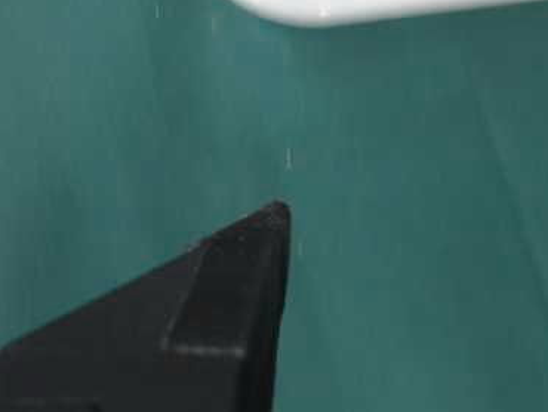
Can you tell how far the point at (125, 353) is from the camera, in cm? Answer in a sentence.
The estimated depth of the point at (125, 353) from the camera is 9.5 cm.

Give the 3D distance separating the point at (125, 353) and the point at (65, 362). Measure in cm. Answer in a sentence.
The real-world distance between the point at (125, 353) and the point at (65, 362) is approximately 0.6 cm.

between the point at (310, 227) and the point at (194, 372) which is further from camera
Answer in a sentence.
In this photo, of the point at (310, 227) and the point at (194, 372), the more distant one is the point at (310, 227).

